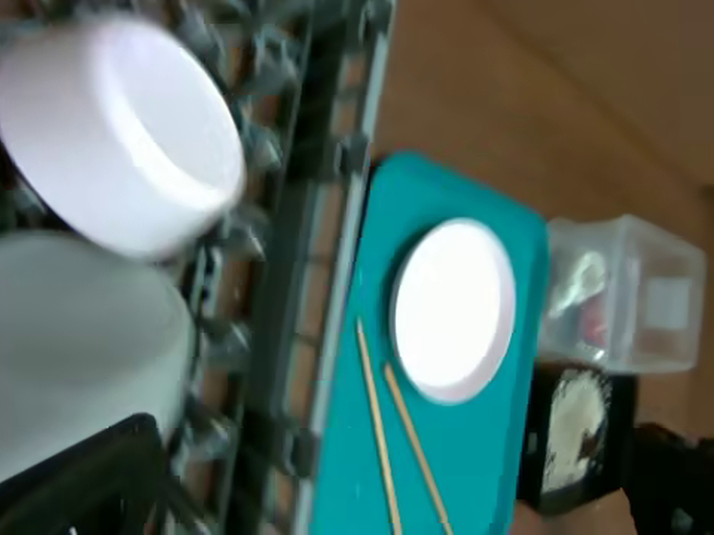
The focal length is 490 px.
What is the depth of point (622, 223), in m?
0.559
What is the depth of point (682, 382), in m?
1.042
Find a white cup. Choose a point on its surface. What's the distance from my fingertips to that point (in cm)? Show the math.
Where the fingertips would meet: at (391, 439), depth ≈ 9.5 cm
White cup: at (112, 116), depth ≈ 19.5 cm
Ahead = object depth − fingertip depth = 19.5 − 9.5 = 10.0 cm
Right of the fingertips ≈ -11.4 cm
Down from the fingertips ≈ -9.6 cm
Total distance = √(ahead² + right² + down²) = √(10.0² + (-11.4)² + (-9.6)²) = 17.9 cm
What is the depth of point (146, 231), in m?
0.223
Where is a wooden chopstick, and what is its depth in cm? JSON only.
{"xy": [362, 344], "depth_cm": 43.6}
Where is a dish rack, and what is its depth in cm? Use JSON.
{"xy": [293, 52], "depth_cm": 36.2}
